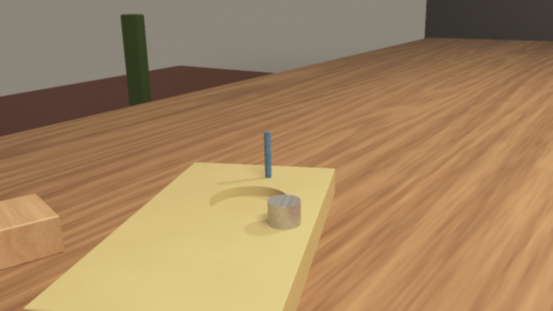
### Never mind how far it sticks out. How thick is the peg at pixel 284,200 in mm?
19

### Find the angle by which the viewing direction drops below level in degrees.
17

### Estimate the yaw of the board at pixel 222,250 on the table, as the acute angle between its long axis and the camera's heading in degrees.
13

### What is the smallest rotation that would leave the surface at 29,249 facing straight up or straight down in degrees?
90

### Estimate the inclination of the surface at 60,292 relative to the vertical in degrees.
90

